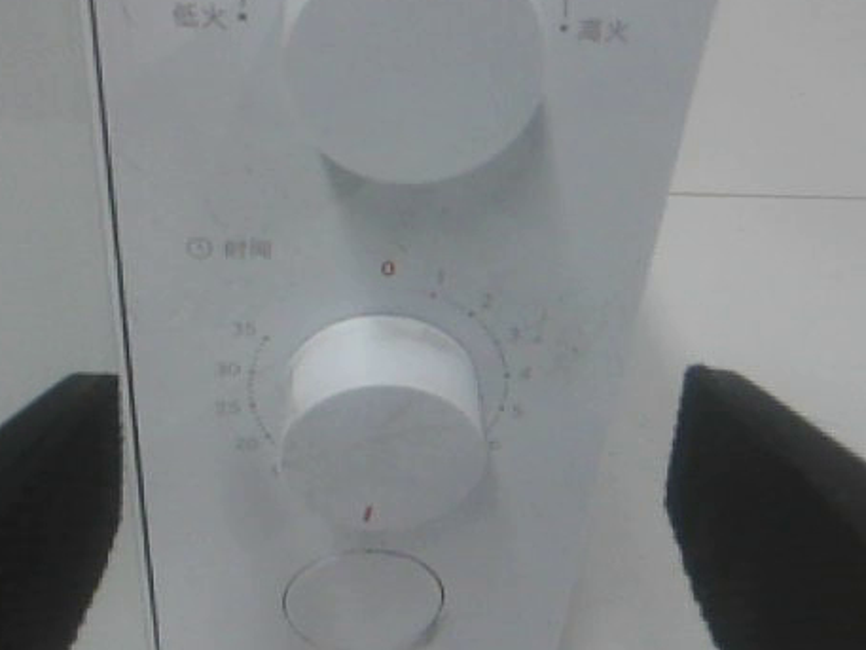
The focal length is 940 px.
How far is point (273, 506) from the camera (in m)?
0.20
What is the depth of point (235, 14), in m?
0.14
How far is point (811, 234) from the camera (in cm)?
45.4
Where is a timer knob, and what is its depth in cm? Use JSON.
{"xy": [383, 421], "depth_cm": 16.2}
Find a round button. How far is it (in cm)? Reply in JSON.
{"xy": [360, 603], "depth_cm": 21.4}
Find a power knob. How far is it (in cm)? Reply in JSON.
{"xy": [412, 38], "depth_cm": 12.7}
